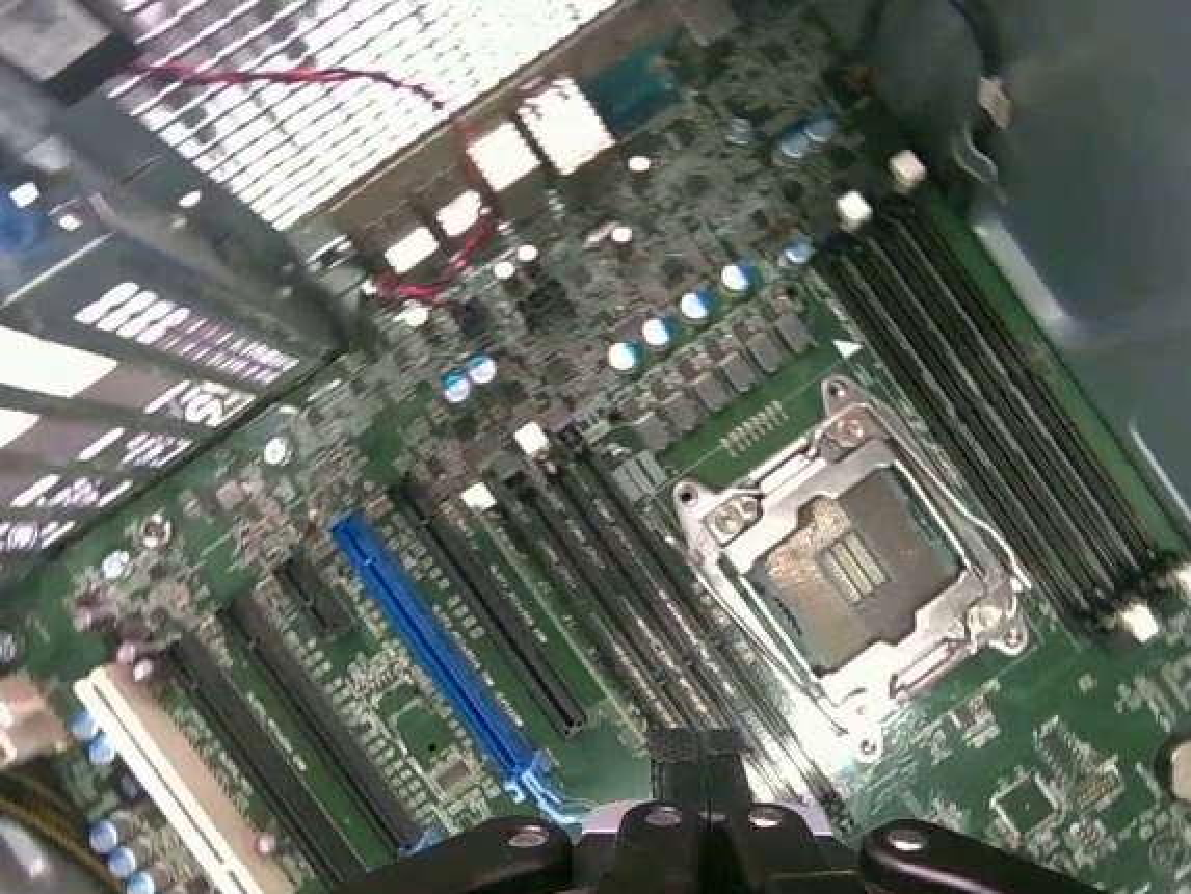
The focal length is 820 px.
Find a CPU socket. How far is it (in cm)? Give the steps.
Location: (853, 562)
Opposite edges: (760, 642), (946, 485)
Span in the image = √((946 − 760)² + (642 − 485)²) = 243 px
True span ≈ 7.5 cm
Distance from the camera = focal length × true span ÷ span in the image = 820 × 7.5 ÷ 243 = 25.3 cm
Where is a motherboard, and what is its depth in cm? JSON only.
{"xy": [732, 452], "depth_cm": 25.1}
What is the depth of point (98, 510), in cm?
23.6
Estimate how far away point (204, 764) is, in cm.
24.3
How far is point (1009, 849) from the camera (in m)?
0.25
